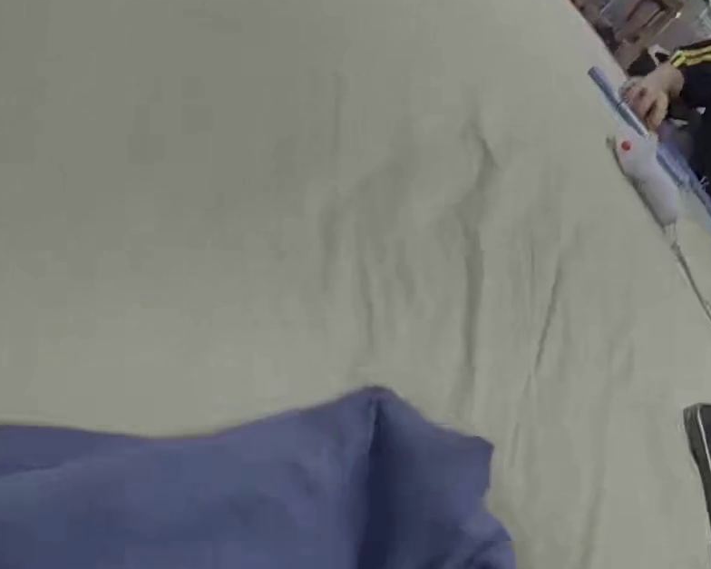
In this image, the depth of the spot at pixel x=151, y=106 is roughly 26 centimetres.
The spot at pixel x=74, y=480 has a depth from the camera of 15 centimetres.
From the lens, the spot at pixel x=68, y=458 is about 16 centimetres away.
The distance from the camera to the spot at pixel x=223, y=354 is 21 centimetres.
